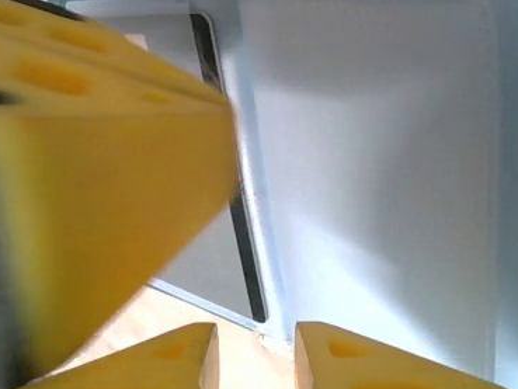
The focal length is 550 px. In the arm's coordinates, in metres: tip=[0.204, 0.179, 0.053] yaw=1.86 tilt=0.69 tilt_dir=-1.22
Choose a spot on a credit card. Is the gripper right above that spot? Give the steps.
Credit card: pixel (212, 268)
Where the gripper would land: (382, 226)
Offset right in the image ≈ -0.051 m
Offset up in the image ≈ -0.039 m
Image right, in the arm's axes = (cos(yaw), sin(yaw)) = (cos(1.86), sin(1.86)) = (-0.285, 0.958)
Image up, in the arm's axes = (-sin(yaw), cos(yaw)) = (-0.958, -0.285)
Move = offset right × image right + offset up × image up = -0.051 × (-0.285, 0.958) + (-0.039) × (-0.958, -0.285) = (0.052, -0.038) m
Target = tip + move = (0.204, 0.179) + (0.052, -0.038) = (0.256, 0.141) m
Length of the move = √(0.052² + (-0.038)²) = 0.064 m
Lined up (within 0.02 m)? 0.064 ≥ 0.02, so no
